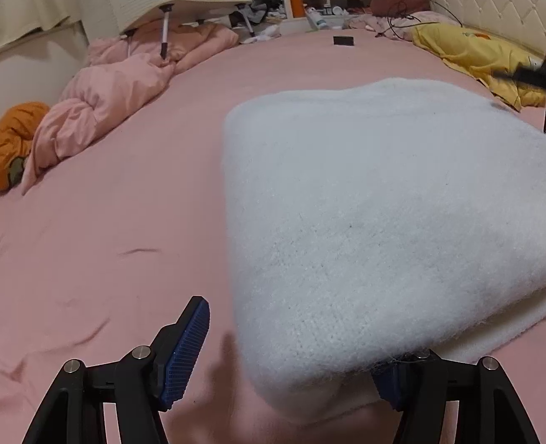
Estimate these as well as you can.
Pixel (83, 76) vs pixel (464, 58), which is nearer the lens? pixel (464, 58)
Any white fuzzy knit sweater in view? Yes.
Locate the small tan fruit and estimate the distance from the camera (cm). No small tan fruit in this image.
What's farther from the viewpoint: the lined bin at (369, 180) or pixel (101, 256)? Can't see any lined bin.
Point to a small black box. (342, 41)
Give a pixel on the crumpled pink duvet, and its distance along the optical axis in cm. (111, 91), 45.4 cm
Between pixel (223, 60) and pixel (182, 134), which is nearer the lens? pixel (182, 134)
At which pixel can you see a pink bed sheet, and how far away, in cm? (104, 241), 21.8 cm
